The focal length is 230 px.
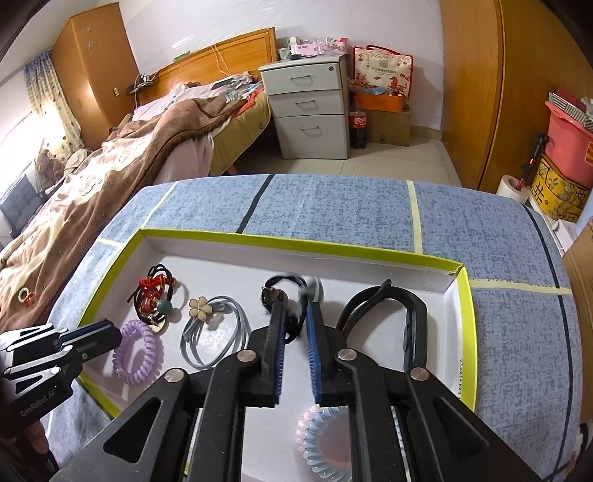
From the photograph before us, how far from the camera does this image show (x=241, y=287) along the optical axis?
0.554 feet

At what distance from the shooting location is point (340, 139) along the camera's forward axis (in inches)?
45.19

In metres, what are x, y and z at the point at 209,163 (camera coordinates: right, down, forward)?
(-0.306, -0.277, 0.759)

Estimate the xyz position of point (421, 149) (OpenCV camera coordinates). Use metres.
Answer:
(0.780, -0.581, 1.234)

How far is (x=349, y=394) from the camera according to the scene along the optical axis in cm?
6.1

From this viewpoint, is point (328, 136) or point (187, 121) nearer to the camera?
point (187, 121)

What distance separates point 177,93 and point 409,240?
6.063 feet

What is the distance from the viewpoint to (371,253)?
137mm

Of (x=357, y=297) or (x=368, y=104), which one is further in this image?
(x=368, y=104)

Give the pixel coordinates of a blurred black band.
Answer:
[280,284]

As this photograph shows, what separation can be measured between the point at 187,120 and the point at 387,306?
0.874 m

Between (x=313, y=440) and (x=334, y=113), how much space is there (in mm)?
1225

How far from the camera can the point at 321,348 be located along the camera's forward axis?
8.0 cm

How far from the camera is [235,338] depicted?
5.57 inches

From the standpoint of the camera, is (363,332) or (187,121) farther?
(187,121)

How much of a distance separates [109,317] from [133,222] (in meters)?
0.158

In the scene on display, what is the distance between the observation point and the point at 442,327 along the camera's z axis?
0.122 meters

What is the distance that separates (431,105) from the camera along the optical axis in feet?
3.817
